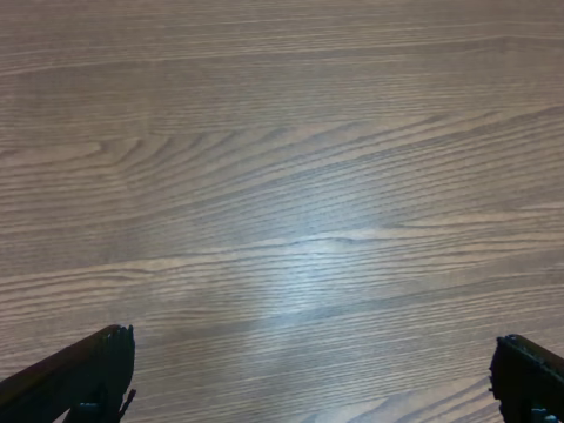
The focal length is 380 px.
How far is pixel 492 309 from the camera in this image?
0.376 m

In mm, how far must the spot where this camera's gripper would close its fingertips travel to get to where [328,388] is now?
289

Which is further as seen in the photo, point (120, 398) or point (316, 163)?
point (316, 163)

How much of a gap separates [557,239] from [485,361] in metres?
0.163

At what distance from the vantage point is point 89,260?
36.7cm

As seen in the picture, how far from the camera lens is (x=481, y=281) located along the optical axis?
1.256ft

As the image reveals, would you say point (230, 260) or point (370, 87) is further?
point (370, 87)

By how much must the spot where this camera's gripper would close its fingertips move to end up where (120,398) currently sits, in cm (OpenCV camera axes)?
(-4.7, 1.1, 0.0)

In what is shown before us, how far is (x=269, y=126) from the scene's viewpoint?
0.411m

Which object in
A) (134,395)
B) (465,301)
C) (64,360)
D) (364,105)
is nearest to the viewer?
(64,360)

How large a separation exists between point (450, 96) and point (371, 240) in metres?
0.202

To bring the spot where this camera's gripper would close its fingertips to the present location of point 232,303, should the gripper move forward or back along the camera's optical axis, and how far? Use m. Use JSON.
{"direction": "forward", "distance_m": 0.269}

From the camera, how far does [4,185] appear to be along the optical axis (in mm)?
380

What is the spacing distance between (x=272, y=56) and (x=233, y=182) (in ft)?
0.507

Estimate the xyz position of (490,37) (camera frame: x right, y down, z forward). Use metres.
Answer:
(0.264, -0.222, 0.459)

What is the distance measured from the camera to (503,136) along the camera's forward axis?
0.426 meters

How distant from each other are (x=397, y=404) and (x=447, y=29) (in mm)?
434

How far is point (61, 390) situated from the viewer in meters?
0.073

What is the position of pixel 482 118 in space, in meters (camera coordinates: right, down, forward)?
(0.236, -0.111, 0.430)

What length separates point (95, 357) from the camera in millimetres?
83

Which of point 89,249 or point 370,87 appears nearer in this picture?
point 89,249

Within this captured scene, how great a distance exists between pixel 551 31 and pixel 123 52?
0.528m

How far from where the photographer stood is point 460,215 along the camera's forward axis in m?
0.399

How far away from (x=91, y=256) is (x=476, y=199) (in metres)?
0.396

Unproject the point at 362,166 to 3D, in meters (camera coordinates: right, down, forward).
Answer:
(0.087, -0.049, 0.406)

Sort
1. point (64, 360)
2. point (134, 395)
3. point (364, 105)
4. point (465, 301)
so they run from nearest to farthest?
point (64, 360)
point (134, 395)
point (465, 301)
point (364, 105)

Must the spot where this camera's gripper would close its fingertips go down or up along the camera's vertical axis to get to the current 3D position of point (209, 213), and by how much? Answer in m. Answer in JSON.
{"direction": "up", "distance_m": 0.032}
